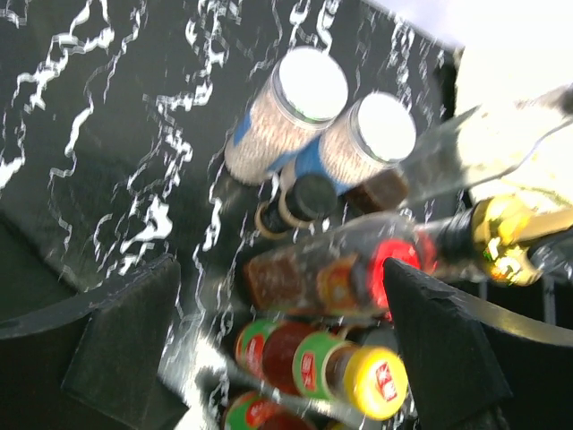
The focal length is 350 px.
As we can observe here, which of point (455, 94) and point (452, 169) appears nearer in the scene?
point (452, 169)

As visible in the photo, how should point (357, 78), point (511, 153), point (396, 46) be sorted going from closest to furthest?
point (511, 153) < point (357, 78) < point (396, 46)

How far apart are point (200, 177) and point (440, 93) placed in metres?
0.41

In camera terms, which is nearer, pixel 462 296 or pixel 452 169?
pixel 462 296

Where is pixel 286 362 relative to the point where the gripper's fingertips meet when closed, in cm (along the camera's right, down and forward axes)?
(0.1, 7.6, 8.2)

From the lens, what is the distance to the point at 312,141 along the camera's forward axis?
32.1 centimetres

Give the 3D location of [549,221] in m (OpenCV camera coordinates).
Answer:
(0.088, 0.001, 0.117)

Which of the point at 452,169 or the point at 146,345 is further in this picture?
the point at 452,169

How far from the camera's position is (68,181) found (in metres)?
0.30

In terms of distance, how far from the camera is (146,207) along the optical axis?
0.33 meters

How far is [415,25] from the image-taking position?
55.5cm

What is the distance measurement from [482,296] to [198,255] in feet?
0.99

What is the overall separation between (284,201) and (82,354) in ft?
0.76

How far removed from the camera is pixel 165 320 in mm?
129

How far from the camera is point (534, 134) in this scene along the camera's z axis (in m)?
0.25

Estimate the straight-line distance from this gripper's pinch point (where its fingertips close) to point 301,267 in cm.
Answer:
8.6

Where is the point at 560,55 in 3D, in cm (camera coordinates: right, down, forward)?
(44.3, -26.6, 56.3)

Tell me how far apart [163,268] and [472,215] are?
0.385 ft

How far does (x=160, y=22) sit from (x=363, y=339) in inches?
14.88

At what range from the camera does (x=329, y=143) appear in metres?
0.30

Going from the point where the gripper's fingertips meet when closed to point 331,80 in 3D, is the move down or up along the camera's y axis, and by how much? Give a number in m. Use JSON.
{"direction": "up", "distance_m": 0.122}

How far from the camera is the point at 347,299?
7.62 inches

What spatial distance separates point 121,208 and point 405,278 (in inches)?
10.83

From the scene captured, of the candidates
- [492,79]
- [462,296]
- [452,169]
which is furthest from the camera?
[492,79]

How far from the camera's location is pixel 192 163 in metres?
0.35

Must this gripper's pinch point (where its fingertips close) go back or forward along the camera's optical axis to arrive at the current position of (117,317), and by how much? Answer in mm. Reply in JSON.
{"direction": "back", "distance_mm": 58}

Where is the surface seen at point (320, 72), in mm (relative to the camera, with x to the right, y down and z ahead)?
(24, -107, 255)
